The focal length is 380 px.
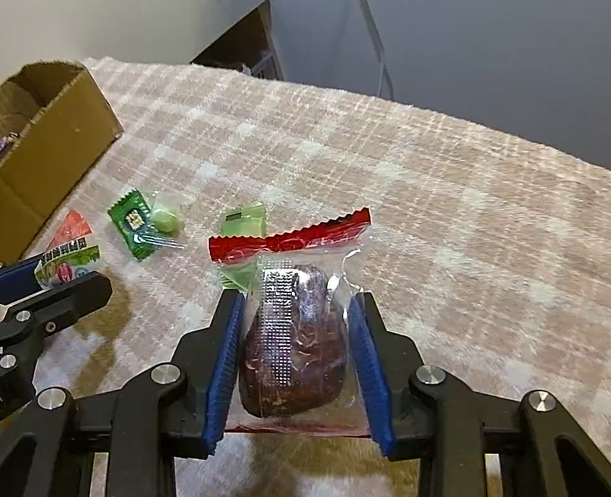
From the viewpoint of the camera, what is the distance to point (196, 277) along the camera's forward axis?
0.621ft

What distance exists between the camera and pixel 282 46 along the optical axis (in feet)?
2.39

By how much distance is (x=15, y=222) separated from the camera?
0.674 ft

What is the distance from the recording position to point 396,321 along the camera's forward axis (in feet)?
0.53

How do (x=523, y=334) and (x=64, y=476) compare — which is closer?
(x=64, y=476)

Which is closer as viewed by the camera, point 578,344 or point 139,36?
point 578,344

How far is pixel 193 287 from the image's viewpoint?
0.614ft

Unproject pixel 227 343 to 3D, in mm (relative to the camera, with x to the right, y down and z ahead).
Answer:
(-20, 24, 93)

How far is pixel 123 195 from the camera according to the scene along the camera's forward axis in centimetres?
23.0

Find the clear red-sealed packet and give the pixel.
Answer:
(294, 344)

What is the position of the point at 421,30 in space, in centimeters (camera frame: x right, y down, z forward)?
(19.7, -35.4, 53.3)

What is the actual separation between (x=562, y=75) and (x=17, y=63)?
0.76m

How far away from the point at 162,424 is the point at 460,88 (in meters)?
0.68

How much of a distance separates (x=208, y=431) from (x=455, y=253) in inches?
5.42

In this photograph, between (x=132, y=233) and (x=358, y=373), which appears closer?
(x=358, y=373)

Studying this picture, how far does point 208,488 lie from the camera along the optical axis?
0.445 ft

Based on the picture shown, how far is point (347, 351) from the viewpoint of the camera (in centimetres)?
10.8

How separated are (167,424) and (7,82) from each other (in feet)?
1.31
